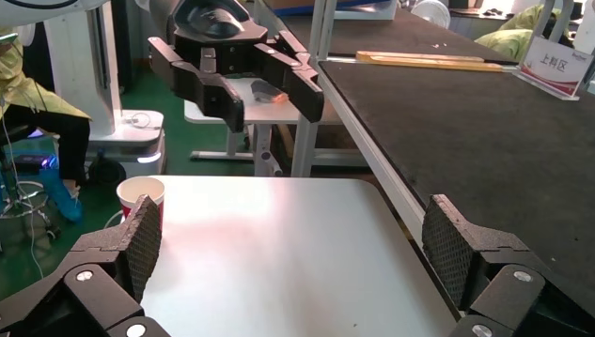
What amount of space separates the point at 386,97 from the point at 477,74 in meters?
0.34

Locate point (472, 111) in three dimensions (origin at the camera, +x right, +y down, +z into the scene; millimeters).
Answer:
(359, -118, 883)

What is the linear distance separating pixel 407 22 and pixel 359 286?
132.7 cm

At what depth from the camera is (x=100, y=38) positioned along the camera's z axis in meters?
2.17

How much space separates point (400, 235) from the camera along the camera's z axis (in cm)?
86.6

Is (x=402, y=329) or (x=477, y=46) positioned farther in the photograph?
(x=477, y=46)

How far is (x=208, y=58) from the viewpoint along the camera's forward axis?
12.33 inches

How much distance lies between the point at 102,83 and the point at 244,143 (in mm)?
1014

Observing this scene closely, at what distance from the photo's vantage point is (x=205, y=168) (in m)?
2.69

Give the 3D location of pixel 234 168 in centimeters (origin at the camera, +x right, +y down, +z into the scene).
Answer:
(-42.4, 0.1, 271.8)

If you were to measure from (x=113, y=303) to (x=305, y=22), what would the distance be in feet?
5.53

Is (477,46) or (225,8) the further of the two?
(477,46)

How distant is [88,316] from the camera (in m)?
0.09

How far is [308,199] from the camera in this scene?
0.95m

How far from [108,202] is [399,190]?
2.04 meters

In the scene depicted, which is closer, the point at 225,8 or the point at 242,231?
the point at 225,8

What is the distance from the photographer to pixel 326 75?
104.5cm

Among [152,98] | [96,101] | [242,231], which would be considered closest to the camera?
[242,231]

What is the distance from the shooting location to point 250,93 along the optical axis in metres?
1.63

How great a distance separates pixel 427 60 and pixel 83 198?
1945mm

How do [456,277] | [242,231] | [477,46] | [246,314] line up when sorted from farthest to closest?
[477,46], [242,231], [246,314], [456,277]

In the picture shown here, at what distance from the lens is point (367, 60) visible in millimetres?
1178

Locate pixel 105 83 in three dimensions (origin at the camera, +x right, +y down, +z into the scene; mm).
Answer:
(-1095, -489, 2265)
